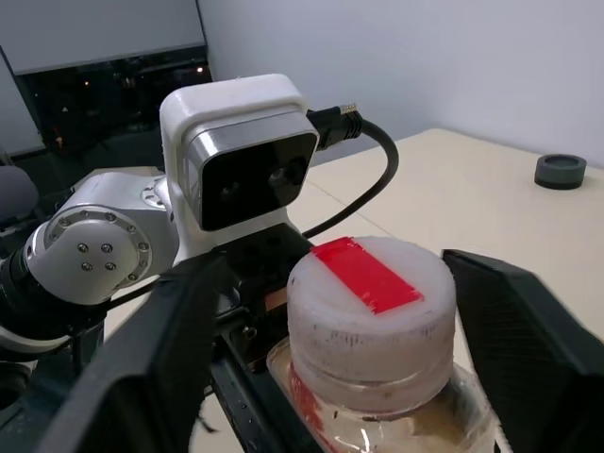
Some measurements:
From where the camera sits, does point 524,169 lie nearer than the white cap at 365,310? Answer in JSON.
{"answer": false}
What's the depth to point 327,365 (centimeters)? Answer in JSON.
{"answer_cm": 8.0}
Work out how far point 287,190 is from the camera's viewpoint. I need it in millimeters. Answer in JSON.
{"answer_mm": 140}
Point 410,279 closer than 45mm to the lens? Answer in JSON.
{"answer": false}
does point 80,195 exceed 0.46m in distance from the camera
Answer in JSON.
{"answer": false}
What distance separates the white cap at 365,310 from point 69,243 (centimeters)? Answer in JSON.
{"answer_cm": 18.9}
